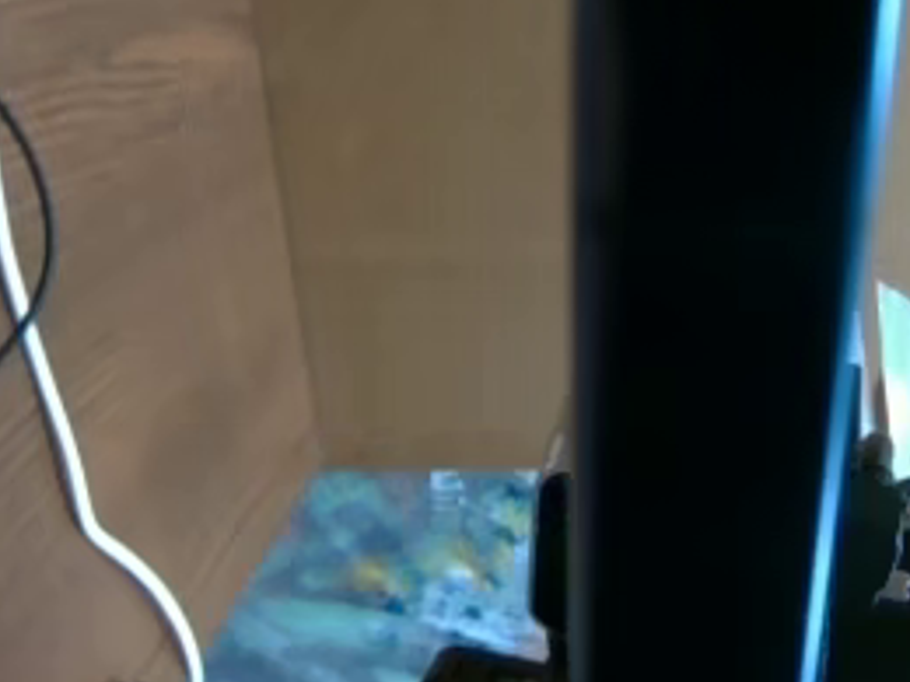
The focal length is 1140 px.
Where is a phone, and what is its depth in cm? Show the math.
Position in the image: (733, 152)
Opposite edges: (575, 320), (855, 328)
Size in the image = √((855 − 575)² + (328 − 320)²) = 280 px
Real size ≈ 1.2 cm
Distance = focal length × real size / size in the image = 1140 × 1.2 / 280 = 4.9 cm
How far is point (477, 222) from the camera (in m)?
1.005
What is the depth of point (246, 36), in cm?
92.2
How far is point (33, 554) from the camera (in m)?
0.617
